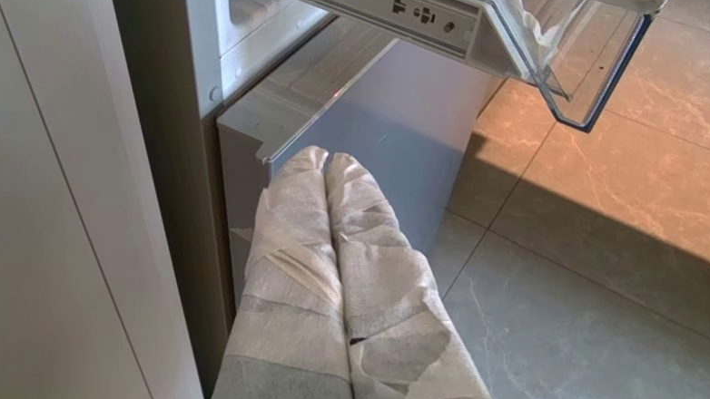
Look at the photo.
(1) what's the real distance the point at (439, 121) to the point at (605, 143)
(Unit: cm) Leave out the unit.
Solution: 100.1
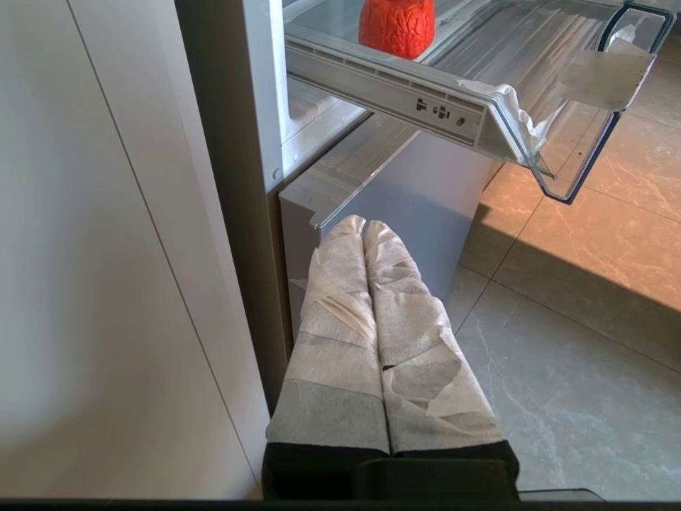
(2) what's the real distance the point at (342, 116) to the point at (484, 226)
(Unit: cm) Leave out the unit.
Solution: 114.0
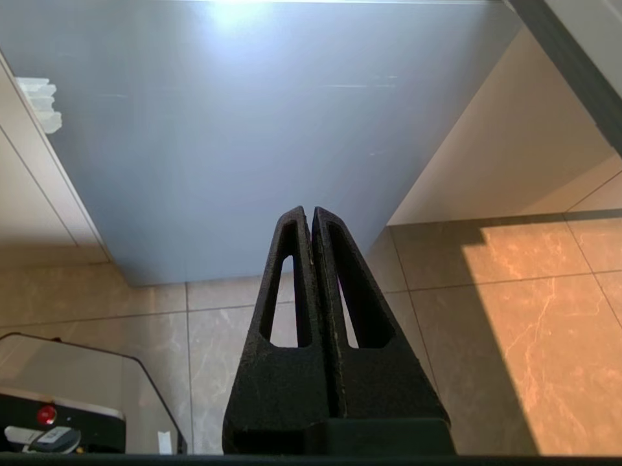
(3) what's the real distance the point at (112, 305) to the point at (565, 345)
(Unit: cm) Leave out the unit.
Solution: 120.1
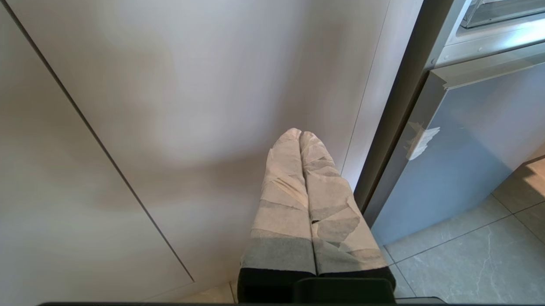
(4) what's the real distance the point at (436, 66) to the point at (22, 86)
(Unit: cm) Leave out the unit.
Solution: 64.1
